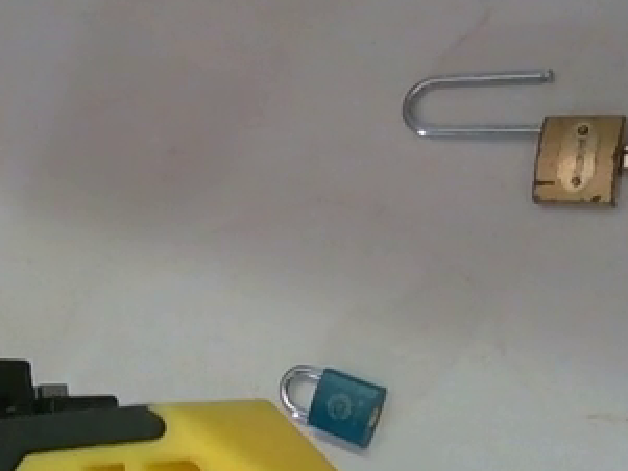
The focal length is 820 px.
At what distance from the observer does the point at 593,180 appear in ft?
0.94

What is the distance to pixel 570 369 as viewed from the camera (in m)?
0.29

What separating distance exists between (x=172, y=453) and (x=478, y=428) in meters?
0.19

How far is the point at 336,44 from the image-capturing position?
35.1cm

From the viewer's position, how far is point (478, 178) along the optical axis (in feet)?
1.04

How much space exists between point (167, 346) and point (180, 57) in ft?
0.44

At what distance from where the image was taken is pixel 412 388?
1.027 ft

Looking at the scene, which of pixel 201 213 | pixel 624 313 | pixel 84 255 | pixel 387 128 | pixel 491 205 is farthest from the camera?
pixel 84 255

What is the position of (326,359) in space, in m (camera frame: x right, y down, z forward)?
(0.005, 0.050, 0.330)

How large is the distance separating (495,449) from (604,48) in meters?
0.14

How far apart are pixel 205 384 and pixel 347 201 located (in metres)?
0.10

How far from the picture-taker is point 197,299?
362mm

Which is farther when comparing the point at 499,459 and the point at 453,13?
the point at 453,13

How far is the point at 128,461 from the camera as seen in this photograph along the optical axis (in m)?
0.13

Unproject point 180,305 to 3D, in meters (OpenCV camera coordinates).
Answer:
(-0.060, 0.032, 0.366)

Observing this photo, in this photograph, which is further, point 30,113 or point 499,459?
point 30,113

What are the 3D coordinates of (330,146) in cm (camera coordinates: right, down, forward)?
(0.6, -3.6, 34.5)

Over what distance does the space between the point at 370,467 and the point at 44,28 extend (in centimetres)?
28.3

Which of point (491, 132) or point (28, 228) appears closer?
point (491, 132)

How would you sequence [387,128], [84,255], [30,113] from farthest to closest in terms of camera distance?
[30,113] → [84,255] → [387,128]

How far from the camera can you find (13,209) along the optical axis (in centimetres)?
42.2

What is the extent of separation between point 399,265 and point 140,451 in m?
0.20

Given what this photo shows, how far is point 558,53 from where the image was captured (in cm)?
31.1
